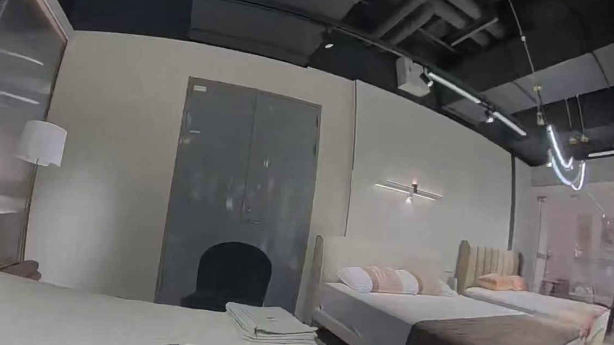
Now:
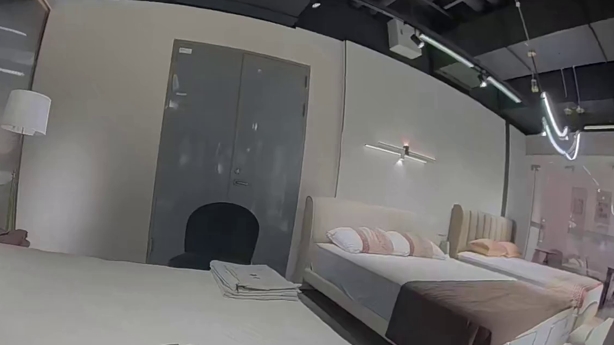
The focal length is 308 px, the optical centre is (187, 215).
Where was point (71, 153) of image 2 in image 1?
[83, 186]
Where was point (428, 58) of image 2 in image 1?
[436, 96]
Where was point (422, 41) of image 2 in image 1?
[430, 80]
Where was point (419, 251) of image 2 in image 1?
[428, 288]
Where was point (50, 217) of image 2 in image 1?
[61, 251]
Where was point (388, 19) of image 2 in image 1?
[397, 58]
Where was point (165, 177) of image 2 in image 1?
[177, 214]
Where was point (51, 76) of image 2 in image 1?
[67, 108]
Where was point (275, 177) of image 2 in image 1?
[285, 216]
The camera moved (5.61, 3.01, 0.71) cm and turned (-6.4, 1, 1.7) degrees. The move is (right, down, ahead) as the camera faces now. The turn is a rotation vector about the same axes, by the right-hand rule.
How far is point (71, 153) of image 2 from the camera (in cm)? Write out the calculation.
Match in image 1: (83, 186)
Lens distortion: too large to triangulate
Depth by eye ≈ 278.6 cm
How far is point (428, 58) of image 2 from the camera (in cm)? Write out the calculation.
Match in image 1: (436, 96)
Lens distortion: too large to triangulate
Depth by eye ≈ 301.6 cm
